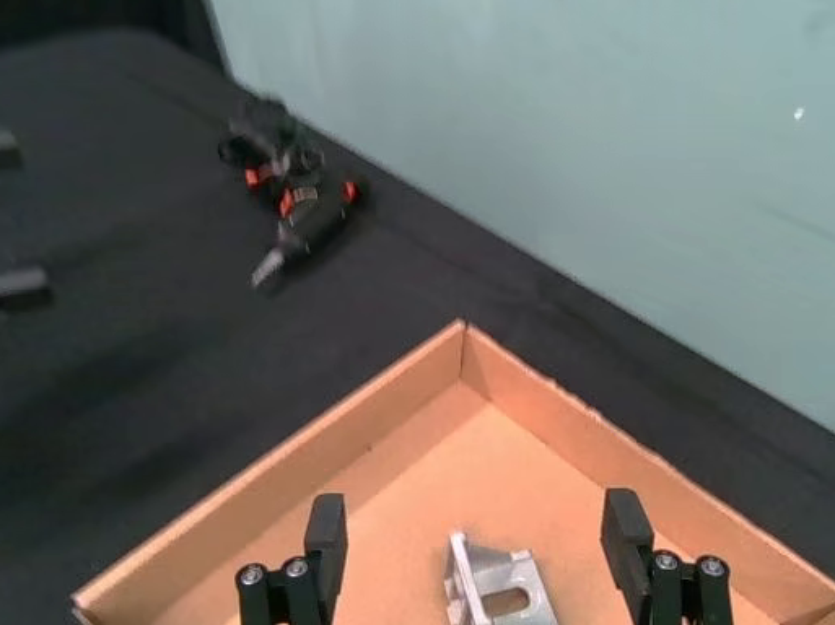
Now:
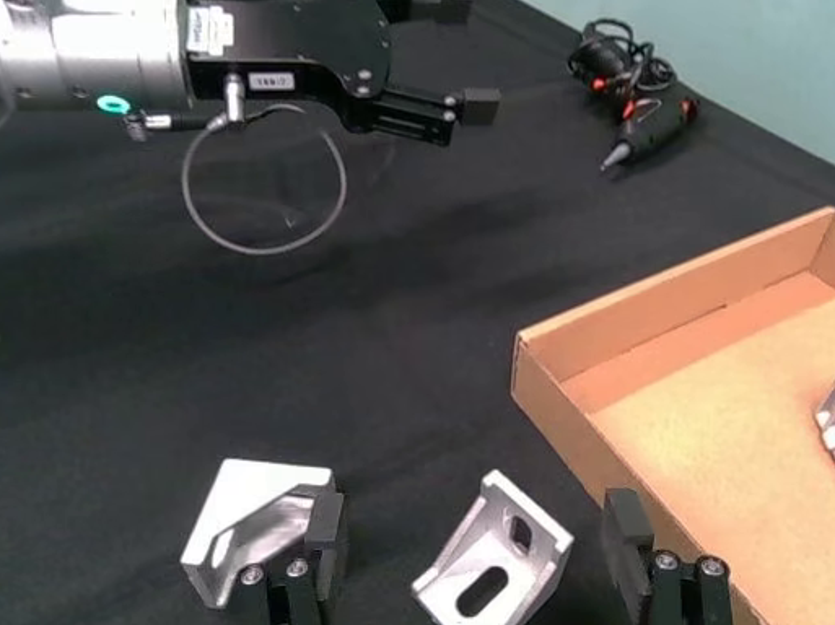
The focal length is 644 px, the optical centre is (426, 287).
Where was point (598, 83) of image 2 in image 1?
[249, 178]
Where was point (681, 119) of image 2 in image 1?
[343, 208]
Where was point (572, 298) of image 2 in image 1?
[202, 473]
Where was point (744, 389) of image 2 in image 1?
[378, 560]
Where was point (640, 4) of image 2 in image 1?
[351, 35]
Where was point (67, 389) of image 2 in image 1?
out of view
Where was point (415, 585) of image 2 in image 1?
out of view
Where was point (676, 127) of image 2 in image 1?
[336, 220]
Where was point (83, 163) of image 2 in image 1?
out of view
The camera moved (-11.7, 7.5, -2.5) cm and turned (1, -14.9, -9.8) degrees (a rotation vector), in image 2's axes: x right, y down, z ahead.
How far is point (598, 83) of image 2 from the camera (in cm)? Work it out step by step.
Match in image 1: (249, 178)
Lens distortion: small
Corrected for the turn = (249, 178) rotated by (-1, 14.9, 9.8) degrees = (439, 179)
Parallax in x = 439 - 598 = -159 px
Pixels from centre = 439 - 426 = 13 px
Depth = (focal length * move right - pixels from centre * move ahead) / parallax = (644 * (-11.7) - 13 * (-2.5)) / (-159) = (-7534.8 - (-32.5)) / (-159) = -7502.3 / (-159) = 47.2 cm
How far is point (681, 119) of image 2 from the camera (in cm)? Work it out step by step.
Match in image 1: (343, 208)
Lens distortion: small
Corrected for the turn = (343, 208) rotated by (-1, 14.9, 9.8) degrees = (524, 221)
Parallax in x = 524 - 681 = -157 px
Pixels from centre = 524 - 426 = 98 px
Depth = (focal length * move right - pixels from centre * move ahead) / parallax = (644 * (-11.7) - 98 * (-2.5)) / (-157) = (-7534.8 - (-245)) / (-157) = -7289.8 / (-157) = 46.4 cm
